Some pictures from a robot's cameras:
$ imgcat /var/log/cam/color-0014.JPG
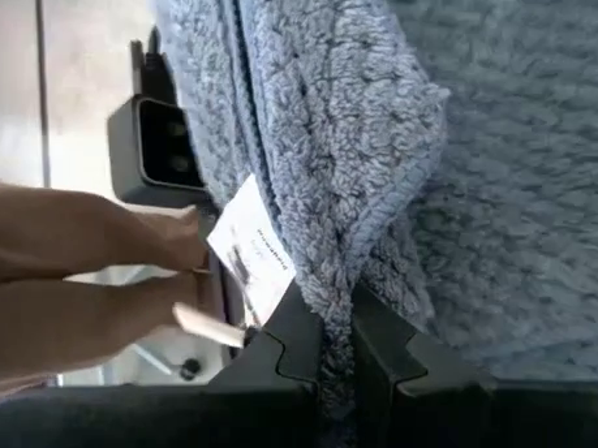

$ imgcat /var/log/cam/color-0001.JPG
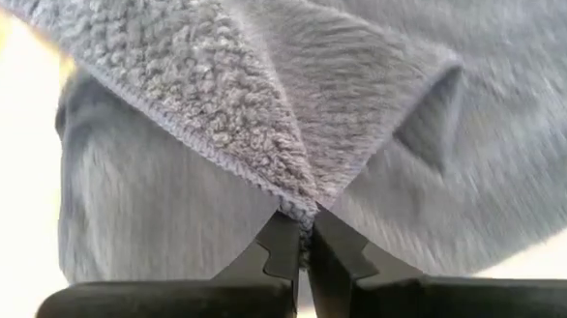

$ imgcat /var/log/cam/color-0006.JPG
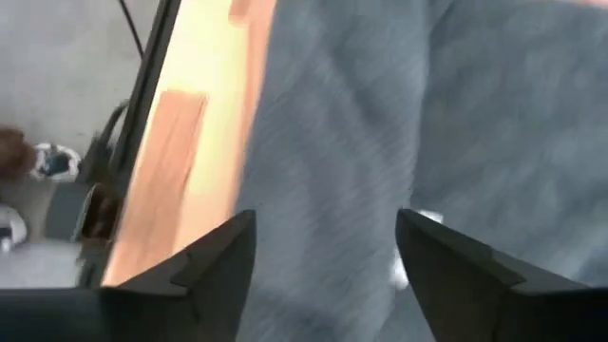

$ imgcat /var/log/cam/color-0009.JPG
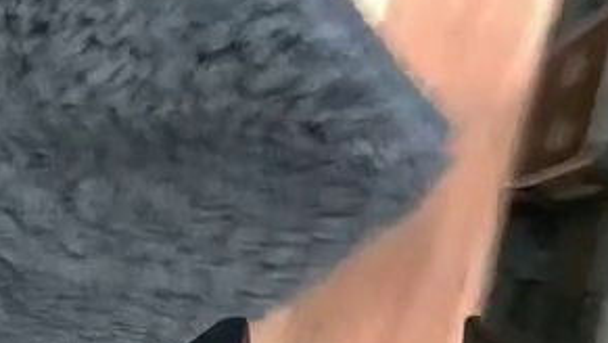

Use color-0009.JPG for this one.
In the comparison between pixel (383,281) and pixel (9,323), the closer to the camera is pixel (9,323).
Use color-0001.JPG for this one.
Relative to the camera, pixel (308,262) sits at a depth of 3.6 inches.
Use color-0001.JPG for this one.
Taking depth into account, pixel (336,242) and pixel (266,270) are 0.8 inches apart.
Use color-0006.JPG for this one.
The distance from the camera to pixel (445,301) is 3.1 inches.
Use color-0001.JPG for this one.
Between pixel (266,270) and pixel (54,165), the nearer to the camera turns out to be pixel (266,270).
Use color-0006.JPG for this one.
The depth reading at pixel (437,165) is 10.6 inches.
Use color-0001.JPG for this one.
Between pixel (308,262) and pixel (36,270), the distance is 6.9 inches.
